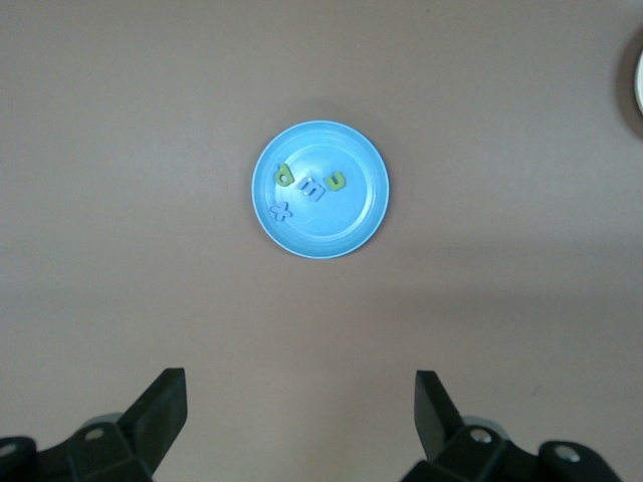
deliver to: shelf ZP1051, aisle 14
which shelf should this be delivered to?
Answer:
it should go to shelf ZP1051.
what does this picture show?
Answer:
a blue plate with a few small colored letters on it sits on a plain surface, with two black gripper fingers at the bottom of the view.
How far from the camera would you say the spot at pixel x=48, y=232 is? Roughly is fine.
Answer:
61 cm
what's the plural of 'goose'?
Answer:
geese
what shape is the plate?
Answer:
round
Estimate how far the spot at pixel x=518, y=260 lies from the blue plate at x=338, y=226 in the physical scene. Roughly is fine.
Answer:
28 cm
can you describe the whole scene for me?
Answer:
a plain greyish-beige surface fills the view, with a blue plate holding green and blue letter pieces near the middle. two black gripper fingers reach in from the bottom corners, and part of a white object peeks in at the right edge.
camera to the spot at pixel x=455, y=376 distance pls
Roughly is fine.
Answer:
62 cm
